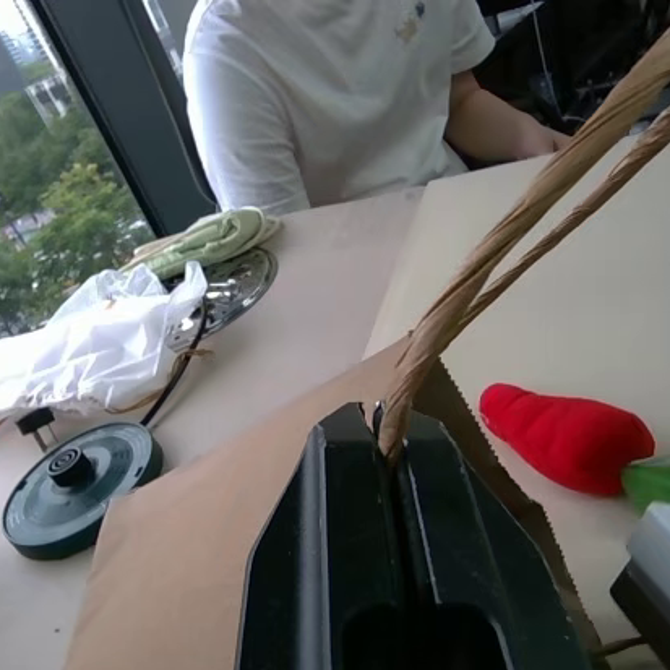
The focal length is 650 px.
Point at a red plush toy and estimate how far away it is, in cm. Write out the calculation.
Pixel: (581, 442)
Edge pixels: (553, 481), (574, 398)
Span in the image = √((574 − 553)² + (481 − 398)²) = 86 px
Physical span ≈ 4.1 cm
Distance from the camera = focal length × physical span ÷ span in the image = 650 × 4.1 ÷ 86 = 31.0 cm
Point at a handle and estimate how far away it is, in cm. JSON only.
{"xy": [461, 309], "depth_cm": 7.5}
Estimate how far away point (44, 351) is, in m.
0.59
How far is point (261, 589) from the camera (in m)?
0.06
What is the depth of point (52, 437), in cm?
53.2
